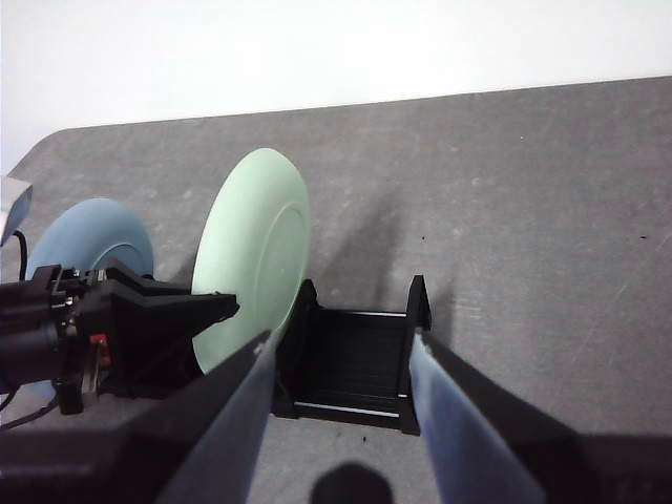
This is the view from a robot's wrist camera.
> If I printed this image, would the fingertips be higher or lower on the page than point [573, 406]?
The fingertips are higher in the image.
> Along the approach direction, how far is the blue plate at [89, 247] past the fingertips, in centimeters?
Something like 27.3 centimeters.
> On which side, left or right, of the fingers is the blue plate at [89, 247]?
Easy: left.
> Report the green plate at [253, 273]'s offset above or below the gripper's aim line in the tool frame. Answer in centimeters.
Move the gripper 6.6 centimeters down.
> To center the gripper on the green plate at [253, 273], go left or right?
Left!
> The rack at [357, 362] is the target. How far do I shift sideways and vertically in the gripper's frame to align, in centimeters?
To line the gripper up with the rack at [357, 362] in its own frame, it should move 1.4 centimeters right and 20.1 centimeters down.
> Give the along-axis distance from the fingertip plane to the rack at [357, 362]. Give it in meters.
Estimated 0.281 meters.
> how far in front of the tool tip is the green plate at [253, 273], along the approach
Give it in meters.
The green plate at [253, 273] is 0.195 meters ahead.
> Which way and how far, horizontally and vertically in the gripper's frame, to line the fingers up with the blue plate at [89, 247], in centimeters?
The gripper should go 22.1 centimeters left and 7.5 centimeters down.
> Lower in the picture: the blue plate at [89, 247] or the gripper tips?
In the picture, the gripper tips appear lower than the blue plate at [89, 247].
